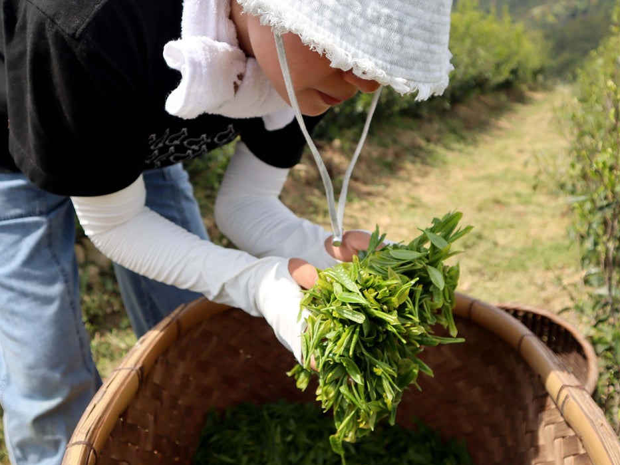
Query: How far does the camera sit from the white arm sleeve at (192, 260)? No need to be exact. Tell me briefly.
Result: Looks like 105cm.
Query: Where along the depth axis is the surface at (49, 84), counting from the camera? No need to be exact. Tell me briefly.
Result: It's roughly 91cm from the lens.
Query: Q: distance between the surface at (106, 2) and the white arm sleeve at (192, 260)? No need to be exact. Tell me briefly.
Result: About 33cm.
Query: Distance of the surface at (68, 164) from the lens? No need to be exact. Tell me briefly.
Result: About 95cm.
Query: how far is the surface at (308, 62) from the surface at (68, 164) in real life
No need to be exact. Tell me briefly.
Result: About 30cm.
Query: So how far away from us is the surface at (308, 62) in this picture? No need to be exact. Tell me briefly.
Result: 89cm from the camera.
